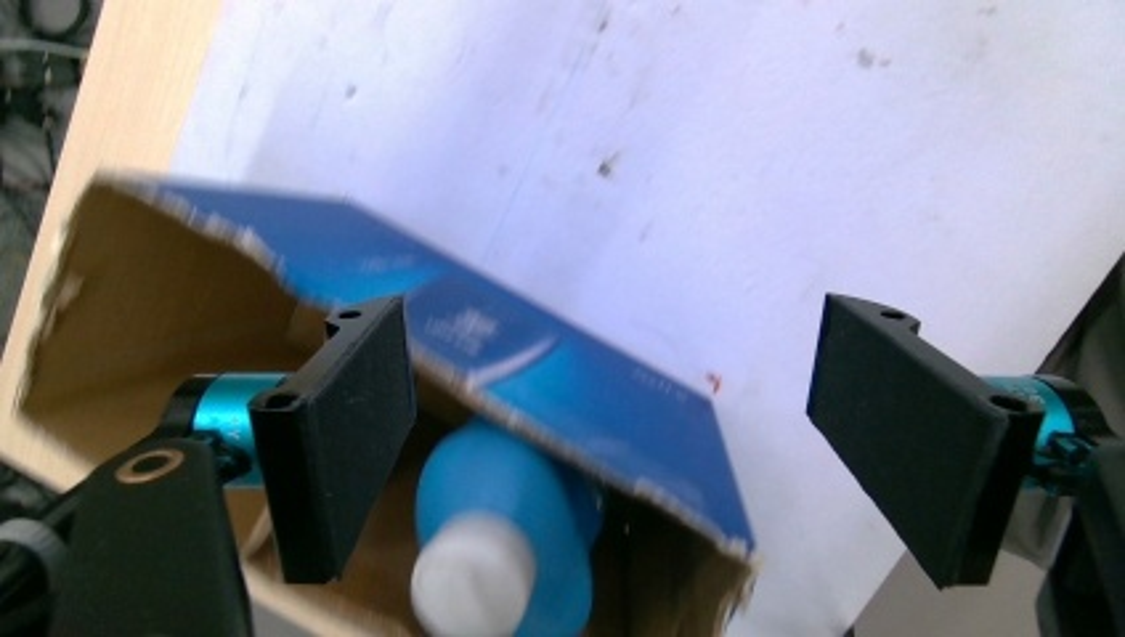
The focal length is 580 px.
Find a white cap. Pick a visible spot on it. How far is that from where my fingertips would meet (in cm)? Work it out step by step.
Where the fingertips would meet: pixel (611, 356), depth ~ 11.4 cm
White cap: pixel (473, 566), depth ~ 15.4 cm
Forward = object depth - fingertip depth = 15.4 - 11.4 = 4.0 cm
Right of the fingertips ~ -3.3 cm
Down from the fingertips ~ 5.9 cm
Total distance = sqrt(forward**2 + right**2 + down**2) = sqrt(4.0**2 + (-3.3)**2 + 5.9**2) = 7.9 cm
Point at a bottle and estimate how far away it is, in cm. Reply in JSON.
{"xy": [510, 508], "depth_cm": 16.9}
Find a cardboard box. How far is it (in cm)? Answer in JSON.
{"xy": [200, 274], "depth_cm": 25.3}
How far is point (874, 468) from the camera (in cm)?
8.8
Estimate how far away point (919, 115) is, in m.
0.296
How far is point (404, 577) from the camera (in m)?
0.228
